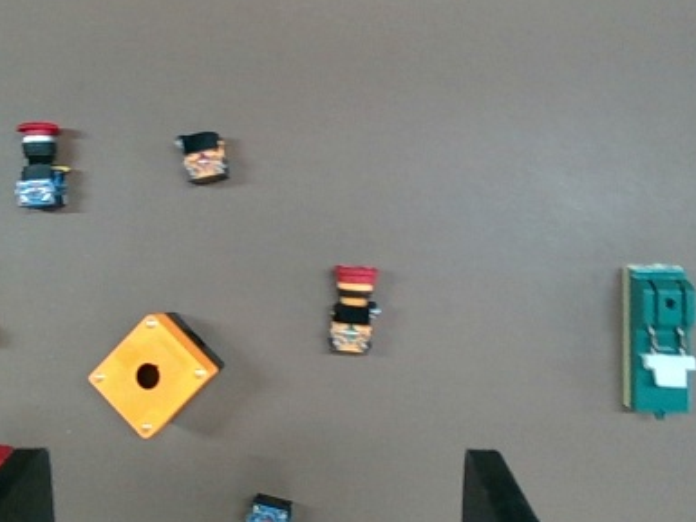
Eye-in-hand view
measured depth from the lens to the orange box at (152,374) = 58 centimetres.
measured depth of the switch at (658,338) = 58 centimetres.
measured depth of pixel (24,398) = 65 centimetres.
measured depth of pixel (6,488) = 13 centimetres.
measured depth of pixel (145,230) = 65 centimetres.
